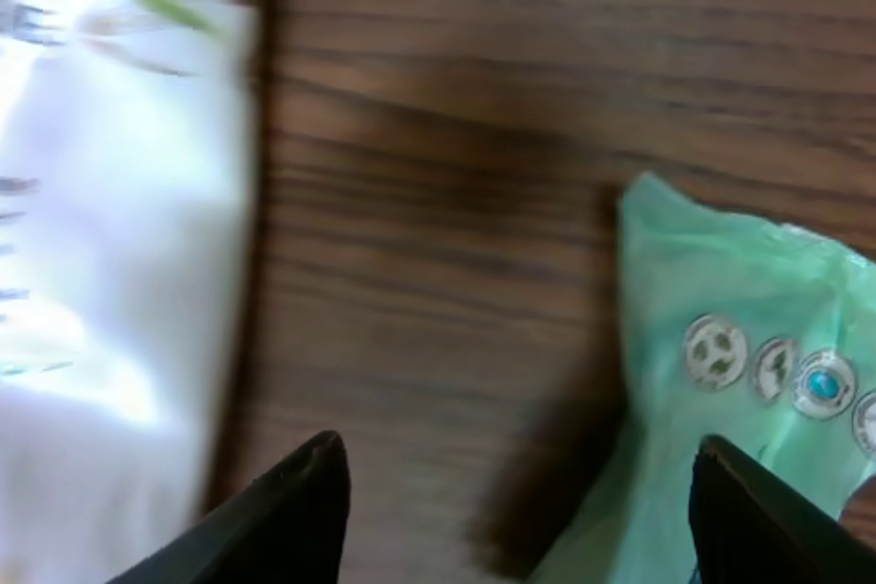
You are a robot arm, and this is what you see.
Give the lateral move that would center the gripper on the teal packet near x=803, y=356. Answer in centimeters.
6.3 cm right
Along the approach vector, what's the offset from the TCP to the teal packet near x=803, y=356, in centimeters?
3.9 cm
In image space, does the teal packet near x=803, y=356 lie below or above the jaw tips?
above
